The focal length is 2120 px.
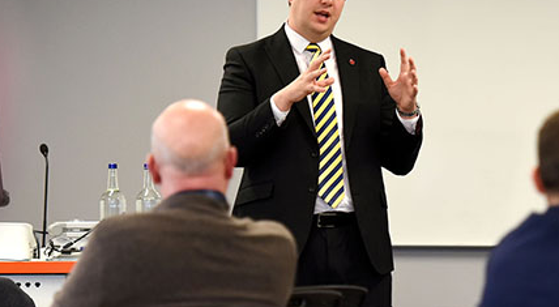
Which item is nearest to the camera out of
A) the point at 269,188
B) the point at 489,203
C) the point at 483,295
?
the point at 483,295

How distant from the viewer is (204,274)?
4324 millimetres

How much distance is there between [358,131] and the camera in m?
7.35

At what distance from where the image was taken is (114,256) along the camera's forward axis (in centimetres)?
427

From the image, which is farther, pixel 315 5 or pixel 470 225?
pixel 470 225

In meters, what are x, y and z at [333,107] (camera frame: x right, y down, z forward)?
(0.19, -0.16, 7.36)

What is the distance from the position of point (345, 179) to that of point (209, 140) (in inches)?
98.5

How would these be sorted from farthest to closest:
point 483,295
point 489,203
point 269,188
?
point 489,203 → point 269,188 → point 483,295

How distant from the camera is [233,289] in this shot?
4368mm

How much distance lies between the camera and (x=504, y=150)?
32.2ft

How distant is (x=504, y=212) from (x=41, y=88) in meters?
2.63

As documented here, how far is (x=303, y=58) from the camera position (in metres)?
7.50

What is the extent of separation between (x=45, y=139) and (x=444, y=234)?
2.30 m

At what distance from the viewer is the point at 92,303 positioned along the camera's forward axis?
14.1 feet

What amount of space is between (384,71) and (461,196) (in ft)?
9.31

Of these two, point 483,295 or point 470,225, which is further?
point 470,225

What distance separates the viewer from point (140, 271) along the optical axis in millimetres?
4263

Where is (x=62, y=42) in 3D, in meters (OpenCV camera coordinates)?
(-1.12, -0.57, 11.00)

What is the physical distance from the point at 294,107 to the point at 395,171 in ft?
1.88

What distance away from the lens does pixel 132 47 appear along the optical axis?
1090 centimetres

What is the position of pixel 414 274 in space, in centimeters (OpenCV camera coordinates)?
(64, 57, 996)

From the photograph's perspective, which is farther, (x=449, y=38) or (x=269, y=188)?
(x=449, y=38)

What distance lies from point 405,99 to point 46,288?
1.92 metres
